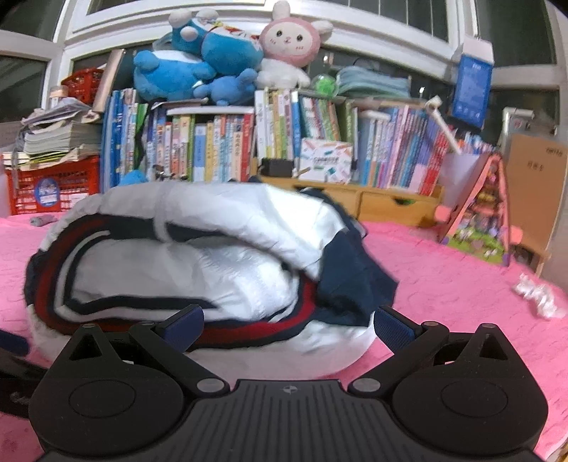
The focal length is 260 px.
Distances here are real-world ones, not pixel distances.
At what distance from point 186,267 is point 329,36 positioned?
0.722 m

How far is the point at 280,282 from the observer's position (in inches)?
8.88

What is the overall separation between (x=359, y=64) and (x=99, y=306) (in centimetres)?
80.7

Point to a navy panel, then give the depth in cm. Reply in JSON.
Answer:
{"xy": [355, 281], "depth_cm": 21.9}

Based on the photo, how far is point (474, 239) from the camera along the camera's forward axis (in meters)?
0.462

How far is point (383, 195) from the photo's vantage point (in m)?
0.586

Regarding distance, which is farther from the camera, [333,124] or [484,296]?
[333,124]

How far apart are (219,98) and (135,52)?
38.7 cm

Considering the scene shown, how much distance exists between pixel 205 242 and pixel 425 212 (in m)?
0.555

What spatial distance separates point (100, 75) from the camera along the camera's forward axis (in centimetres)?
40.8

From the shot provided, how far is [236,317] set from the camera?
19.8 centimetres

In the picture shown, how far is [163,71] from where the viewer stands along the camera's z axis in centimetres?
43.2

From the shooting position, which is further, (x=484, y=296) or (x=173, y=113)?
(x=173, y=113)

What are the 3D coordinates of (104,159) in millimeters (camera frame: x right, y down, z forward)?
(-411, -190, 462)

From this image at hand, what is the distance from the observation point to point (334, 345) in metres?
0.200

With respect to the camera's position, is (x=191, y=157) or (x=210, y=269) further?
(x=191, y=157)

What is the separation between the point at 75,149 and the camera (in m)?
0.372

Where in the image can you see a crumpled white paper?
(536,295)

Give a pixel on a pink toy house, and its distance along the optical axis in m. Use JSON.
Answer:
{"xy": [483, 213], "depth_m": 0.446}

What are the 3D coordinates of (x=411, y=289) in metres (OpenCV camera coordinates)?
(0.168, 0.060, 0.341)
